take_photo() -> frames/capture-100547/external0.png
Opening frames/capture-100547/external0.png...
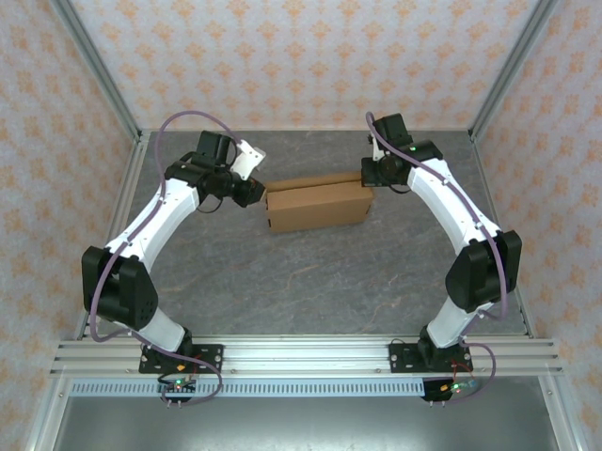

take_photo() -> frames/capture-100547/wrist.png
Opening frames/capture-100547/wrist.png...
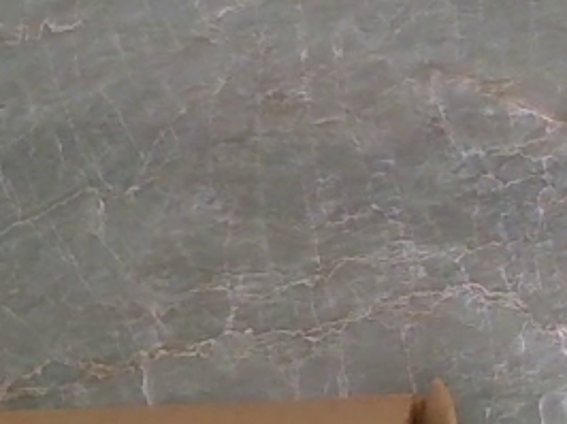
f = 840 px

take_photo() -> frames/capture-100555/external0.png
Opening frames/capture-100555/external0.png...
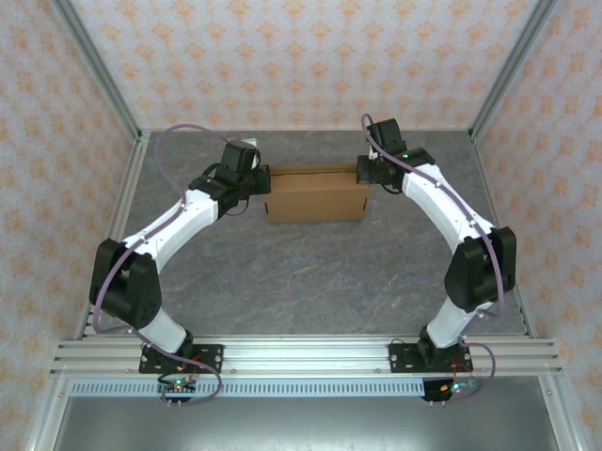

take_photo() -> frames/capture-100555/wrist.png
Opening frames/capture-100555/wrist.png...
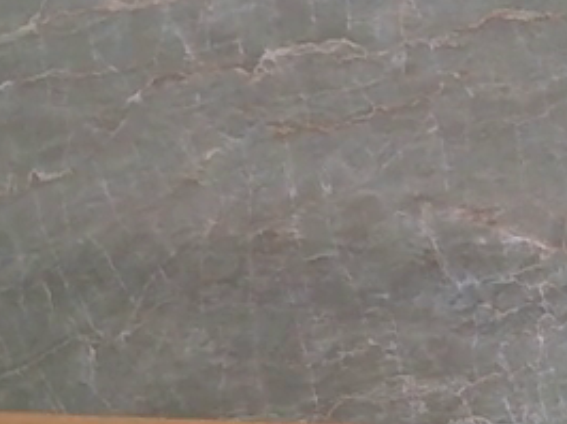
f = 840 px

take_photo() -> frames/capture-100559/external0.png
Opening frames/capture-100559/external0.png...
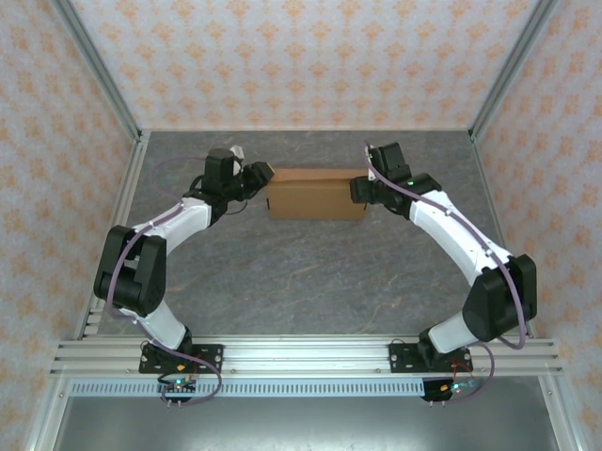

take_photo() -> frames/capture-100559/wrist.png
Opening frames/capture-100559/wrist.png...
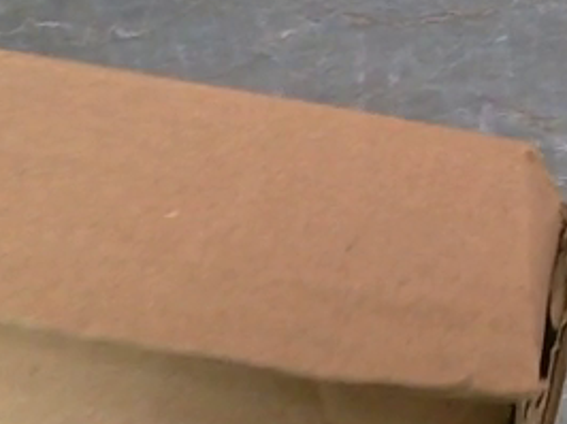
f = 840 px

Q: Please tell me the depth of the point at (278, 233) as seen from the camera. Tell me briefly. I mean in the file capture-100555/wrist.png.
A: 30.0 centimeters or so.
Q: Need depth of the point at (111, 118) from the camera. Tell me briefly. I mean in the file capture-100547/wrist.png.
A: That's 31.9 centimeters.
